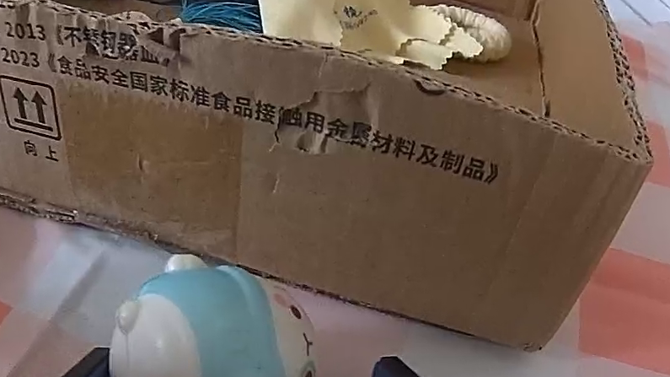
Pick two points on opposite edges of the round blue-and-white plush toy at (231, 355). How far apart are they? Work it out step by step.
True size ≈ 4.2 cm
Edge pixels: (110, 373), (313, 343)
Size in the image = sqrt((313 - 110)^2 + (373 - 343)^2) = 205 px
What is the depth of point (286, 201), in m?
0.17
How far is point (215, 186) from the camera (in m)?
0.17
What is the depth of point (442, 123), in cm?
13.4
